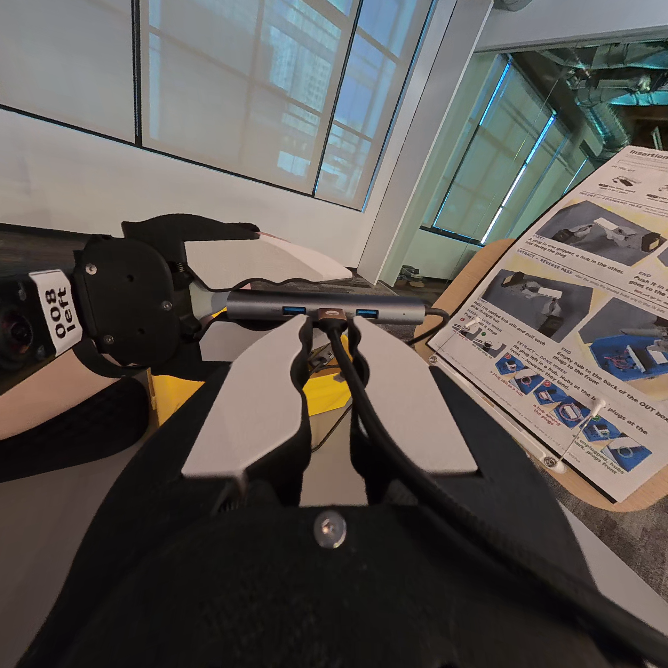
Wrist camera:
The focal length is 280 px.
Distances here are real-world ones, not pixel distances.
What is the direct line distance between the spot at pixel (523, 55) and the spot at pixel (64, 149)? In the real scene, the spot at pixel (523, 55) and the spot at pixel (64, 149) are separated by 466 centimeters, point to point.
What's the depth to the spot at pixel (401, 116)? The distance between the camera and the spot at pixel (401, 116) comes out to 295 centimeters.
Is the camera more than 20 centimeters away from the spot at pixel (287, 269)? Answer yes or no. no
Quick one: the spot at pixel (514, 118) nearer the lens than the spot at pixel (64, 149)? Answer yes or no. no
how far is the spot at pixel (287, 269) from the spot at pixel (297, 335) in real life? Straight-line distance, the spot at pixel (297, 335) to the spot at pixel (287, 269): 6 centimeters.
